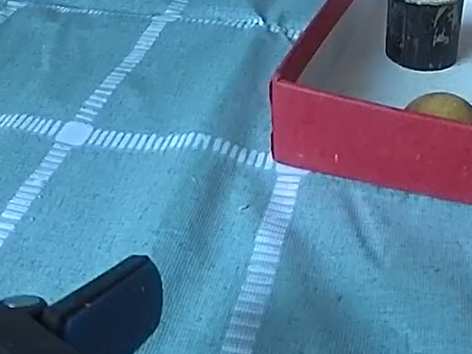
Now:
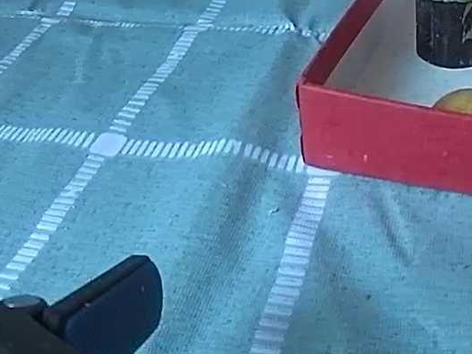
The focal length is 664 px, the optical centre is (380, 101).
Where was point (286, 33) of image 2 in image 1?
[255, 28]
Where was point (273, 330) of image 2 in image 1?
[244, 329]
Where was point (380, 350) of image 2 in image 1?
[352, 352]
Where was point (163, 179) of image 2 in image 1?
[131, 171]
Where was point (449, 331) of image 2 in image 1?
[421, 334]
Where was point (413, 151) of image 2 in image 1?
[386, 153]
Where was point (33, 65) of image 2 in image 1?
out of view
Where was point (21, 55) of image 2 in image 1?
out of view
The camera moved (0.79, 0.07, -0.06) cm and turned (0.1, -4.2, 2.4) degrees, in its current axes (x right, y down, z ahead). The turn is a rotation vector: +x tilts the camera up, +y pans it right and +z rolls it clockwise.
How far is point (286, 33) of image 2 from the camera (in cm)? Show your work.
In image 1: (255, 28)
Lens distortion: small
Corrected for the turn = (255, 28) rotated by (-0.1, 4.2, -2.4) degrees = (302, 34)
Parallax in x = 302 - 286 = 16 px
Pixels from centre = 302 - 380 = -78 px
Depth = (focal length · move right - pixels from centre · move ahead) / parallax = (664 · 0.79 - (-78) · (-0.06)) / 16 = (524.56 - 4.68) / 16 = 519.88 / 16 = 32.5 cm
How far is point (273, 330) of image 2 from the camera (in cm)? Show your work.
In image 1: (244, 329)
Lens distortion: too large to triangulate
Depth by eye ≈ 17.2 cm
